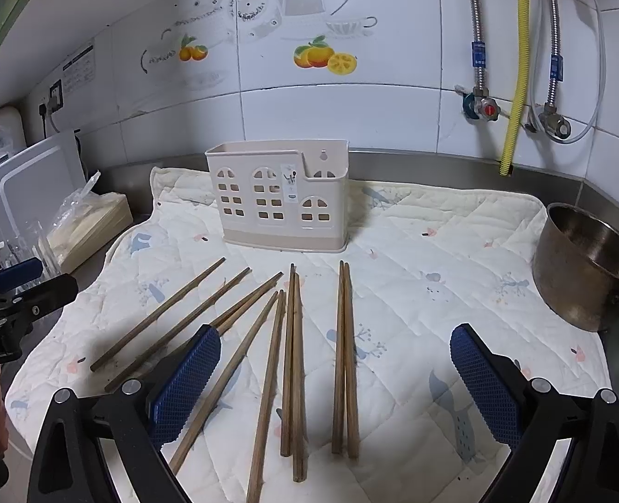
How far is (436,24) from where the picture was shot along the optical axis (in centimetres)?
29.4

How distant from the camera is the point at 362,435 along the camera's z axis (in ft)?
0.592

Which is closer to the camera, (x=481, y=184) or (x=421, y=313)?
(x=421, y=313)

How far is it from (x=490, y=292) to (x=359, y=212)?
0.783 ft

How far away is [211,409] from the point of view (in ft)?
0.676

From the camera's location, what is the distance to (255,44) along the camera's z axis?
373mm

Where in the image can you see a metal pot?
(587,266)

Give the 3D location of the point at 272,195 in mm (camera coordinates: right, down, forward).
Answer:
(-48, -72, 361)

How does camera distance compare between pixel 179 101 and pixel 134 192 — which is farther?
pixel 134 192

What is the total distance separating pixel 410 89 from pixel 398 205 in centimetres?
18.9

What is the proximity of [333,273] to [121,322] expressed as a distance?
0.282 meters

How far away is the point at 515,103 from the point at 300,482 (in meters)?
0.537

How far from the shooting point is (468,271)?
331 mm

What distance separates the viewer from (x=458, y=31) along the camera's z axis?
11.40 inches

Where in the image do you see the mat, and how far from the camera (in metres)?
(426, 256), 0.368 metres

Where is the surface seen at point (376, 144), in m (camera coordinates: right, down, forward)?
(0.107, -0.174, 0.431)

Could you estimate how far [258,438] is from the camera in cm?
18.2

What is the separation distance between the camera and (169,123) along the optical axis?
48.3 cm
